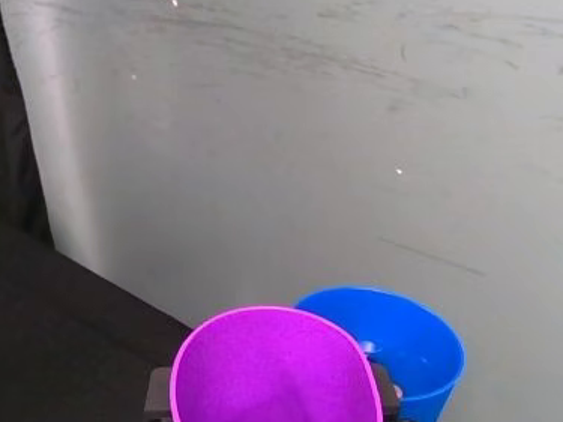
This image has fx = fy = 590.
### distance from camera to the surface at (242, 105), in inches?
29.0 in

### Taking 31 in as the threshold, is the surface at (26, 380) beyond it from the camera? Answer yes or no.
no

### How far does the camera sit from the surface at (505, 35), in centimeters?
53.8 cm

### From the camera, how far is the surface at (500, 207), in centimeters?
60.6 cm

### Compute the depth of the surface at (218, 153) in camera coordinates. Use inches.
31.2 in

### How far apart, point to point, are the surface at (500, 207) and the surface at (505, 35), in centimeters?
16.8 cm

